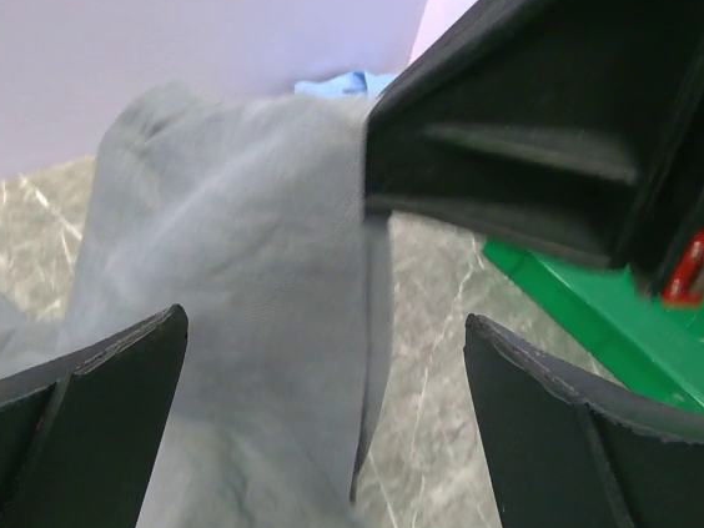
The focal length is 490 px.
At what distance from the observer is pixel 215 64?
0.605 metres

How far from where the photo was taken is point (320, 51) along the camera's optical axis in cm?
70.8

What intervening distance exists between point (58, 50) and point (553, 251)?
1.757 ft

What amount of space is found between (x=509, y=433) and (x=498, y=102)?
0.240 ft

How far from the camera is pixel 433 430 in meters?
0.451

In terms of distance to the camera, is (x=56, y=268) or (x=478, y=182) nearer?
(x=478, y=182)

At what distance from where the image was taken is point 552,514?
88 mm

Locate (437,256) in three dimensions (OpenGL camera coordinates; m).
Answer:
(0.103, 0.009, -0.593)

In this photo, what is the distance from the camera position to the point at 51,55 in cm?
47.3

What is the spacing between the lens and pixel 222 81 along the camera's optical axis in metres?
0.630

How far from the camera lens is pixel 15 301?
1.442 ft

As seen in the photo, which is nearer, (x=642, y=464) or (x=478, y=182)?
(x=642, y=464)

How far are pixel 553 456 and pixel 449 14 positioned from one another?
2.677 ft

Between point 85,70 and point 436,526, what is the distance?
1.825ft

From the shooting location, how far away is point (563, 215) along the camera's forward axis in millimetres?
117

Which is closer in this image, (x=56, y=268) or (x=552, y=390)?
(x=552, y=390)

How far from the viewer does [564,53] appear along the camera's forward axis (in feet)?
0.316

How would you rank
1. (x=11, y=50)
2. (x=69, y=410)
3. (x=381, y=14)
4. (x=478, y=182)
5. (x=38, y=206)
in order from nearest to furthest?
(x=69, y=410) < (x=478, y=182) < (x=11, y=50) < (x=38, y=206) < (x=381, y=14)

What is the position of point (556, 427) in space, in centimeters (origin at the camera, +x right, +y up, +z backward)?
(3.6, -2.9, -8.7)

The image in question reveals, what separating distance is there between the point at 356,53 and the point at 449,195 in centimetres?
70.8

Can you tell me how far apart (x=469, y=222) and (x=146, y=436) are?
3.82 inches

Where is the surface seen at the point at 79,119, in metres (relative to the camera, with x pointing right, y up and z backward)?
(-0.305, 0.162, -0.537)

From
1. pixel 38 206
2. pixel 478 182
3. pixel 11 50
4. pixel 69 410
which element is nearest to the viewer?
pixel 69 410
